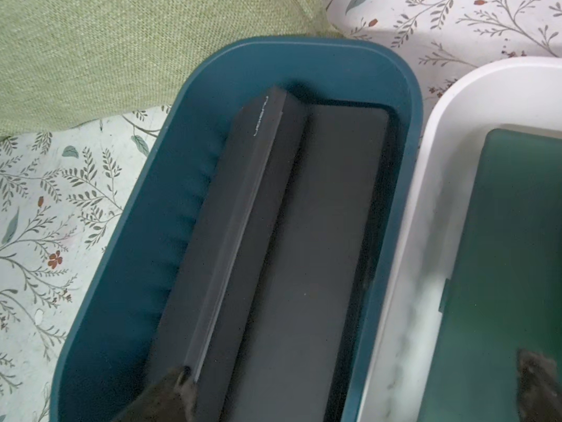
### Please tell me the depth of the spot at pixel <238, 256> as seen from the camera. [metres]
Around 0.21 m

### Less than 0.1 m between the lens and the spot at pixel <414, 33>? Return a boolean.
False

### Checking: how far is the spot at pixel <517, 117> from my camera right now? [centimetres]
Around 18 cm

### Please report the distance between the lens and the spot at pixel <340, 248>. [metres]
Around 0.21 m

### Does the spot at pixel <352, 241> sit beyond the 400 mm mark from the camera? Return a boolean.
False

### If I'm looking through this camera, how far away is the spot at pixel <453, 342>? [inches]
Around 7 in

